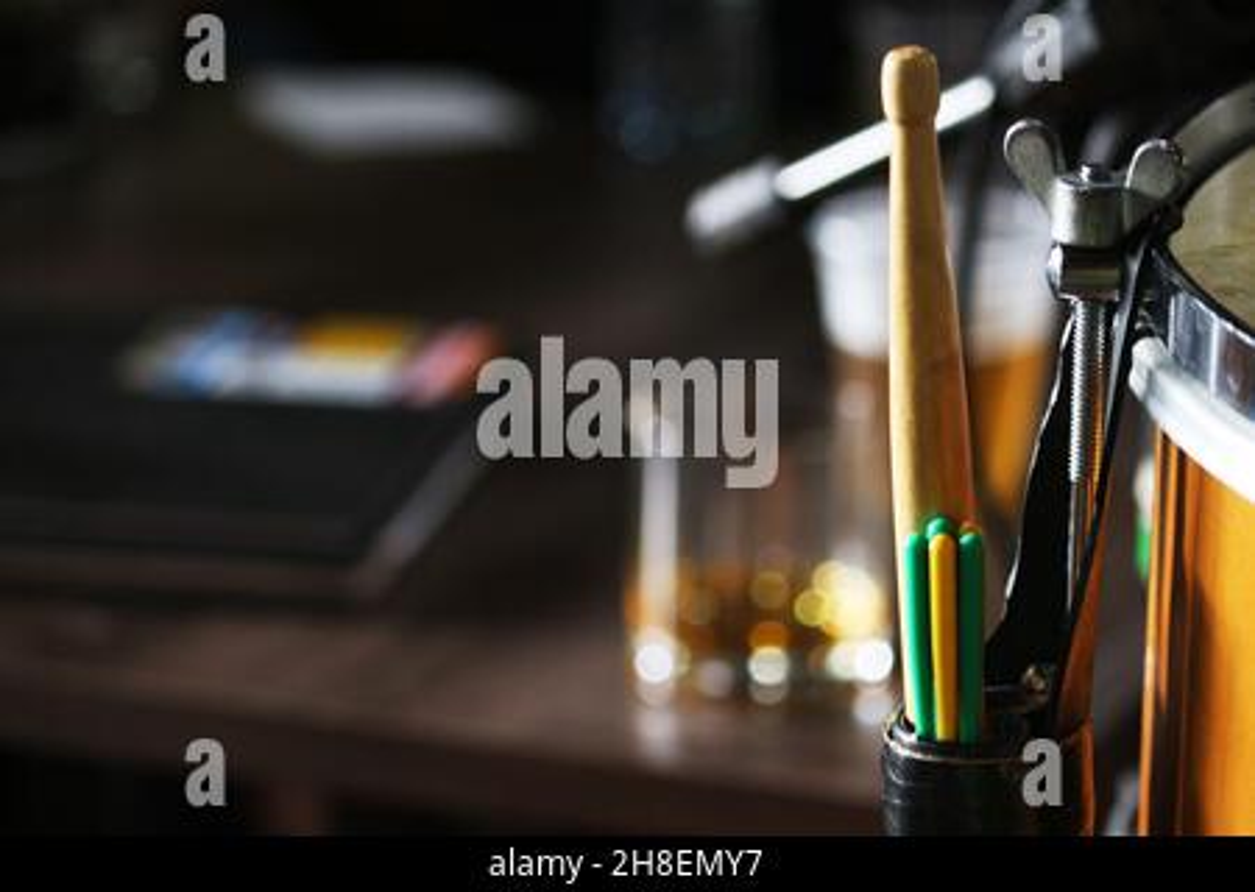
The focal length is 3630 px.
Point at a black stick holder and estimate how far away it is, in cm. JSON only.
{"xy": [983, 784], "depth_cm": 70.5}
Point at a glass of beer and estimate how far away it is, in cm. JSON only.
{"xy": [985, 324], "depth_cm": 122.4}
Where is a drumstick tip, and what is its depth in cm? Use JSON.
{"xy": [910, 85], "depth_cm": 68.0}
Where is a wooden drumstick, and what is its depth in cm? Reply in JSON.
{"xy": [927, 416], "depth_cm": 68.9}
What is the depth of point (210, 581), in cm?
124.4
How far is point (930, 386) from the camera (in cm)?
68.7
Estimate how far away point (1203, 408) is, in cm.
69.4
